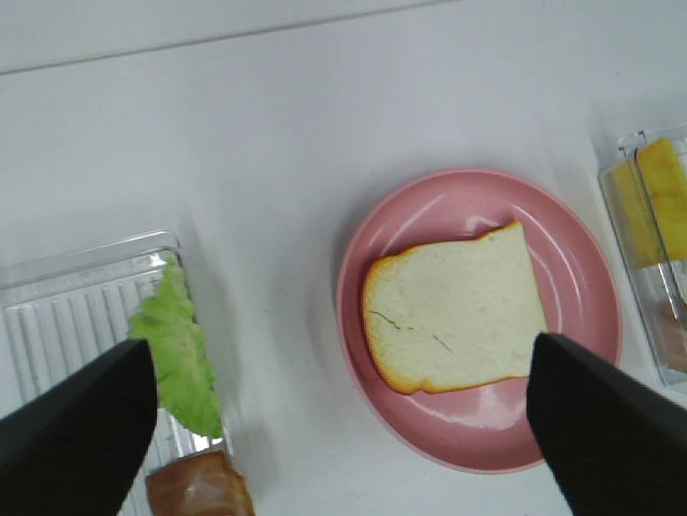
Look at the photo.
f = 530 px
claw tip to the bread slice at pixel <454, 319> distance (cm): 27
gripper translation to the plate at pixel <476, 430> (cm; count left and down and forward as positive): [-10, 19, 20]
